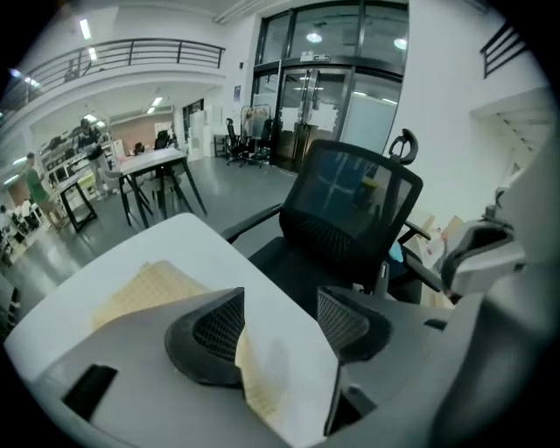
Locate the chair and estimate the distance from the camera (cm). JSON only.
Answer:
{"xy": [351, 206], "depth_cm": 51.0}

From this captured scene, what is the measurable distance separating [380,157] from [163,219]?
2.098 metres

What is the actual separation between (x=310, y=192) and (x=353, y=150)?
0.257 metres

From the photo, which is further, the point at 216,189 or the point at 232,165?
the point at 232,165

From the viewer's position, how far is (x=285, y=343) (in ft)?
0.517

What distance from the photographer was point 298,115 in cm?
252.2

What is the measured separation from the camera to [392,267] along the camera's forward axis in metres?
0.673

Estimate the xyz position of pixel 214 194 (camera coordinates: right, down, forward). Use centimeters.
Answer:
(-107.7, -45.7, 200.0)

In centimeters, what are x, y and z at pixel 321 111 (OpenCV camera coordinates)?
(84.9, -233.1, 222.3)

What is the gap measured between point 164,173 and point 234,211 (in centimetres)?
93.6

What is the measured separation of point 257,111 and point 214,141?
1.805 m

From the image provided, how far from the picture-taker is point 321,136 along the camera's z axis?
8.165 feet

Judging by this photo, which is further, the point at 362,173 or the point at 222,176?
the point at 222,176

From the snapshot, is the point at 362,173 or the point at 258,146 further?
the point at 258,146

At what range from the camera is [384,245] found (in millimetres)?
433

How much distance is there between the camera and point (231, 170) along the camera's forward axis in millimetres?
2978

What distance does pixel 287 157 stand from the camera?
3.175 metres

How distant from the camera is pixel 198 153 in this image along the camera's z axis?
4185 millimetres
